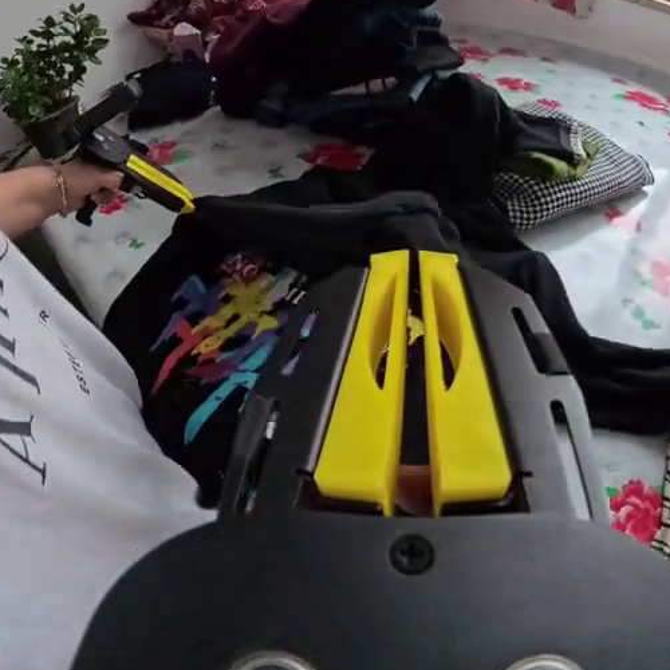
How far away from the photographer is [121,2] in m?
1.330

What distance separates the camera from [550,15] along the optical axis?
142.7cm

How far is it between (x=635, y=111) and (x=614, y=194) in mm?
911

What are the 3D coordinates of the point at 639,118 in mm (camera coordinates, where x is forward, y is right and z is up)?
(1071, 1306, 892)

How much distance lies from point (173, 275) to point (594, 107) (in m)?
1.697

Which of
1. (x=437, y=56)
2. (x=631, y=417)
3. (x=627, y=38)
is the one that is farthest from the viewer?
(x=627, y=38)

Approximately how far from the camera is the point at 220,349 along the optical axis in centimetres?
68.3

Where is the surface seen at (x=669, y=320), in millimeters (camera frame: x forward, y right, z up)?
(591, 698, -3)

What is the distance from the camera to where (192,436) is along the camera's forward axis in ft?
2.011

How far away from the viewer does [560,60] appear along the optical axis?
4.761 feet

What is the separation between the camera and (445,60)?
2.751 feet

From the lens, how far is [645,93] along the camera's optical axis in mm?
1203

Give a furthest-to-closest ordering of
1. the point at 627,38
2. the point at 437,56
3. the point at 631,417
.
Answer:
the point at 627,38, the point at 437,56, the point at 631,417

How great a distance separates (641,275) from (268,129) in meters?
1.248

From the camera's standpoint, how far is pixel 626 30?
1211 mm

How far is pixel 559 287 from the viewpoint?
23.46 inches

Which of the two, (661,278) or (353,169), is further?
(353,169)

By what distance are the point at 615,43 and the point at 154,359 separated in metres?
2.669

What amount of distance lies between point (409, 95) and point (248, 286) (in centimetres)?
65.3

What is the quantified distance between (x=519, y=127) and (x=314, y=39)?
61.4cm

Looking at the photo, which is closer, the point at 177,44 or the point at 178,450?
the point at 178,450

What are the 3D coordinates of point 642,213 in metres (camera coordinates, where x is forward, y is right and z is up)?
(0.769, 0.849, 0.306)
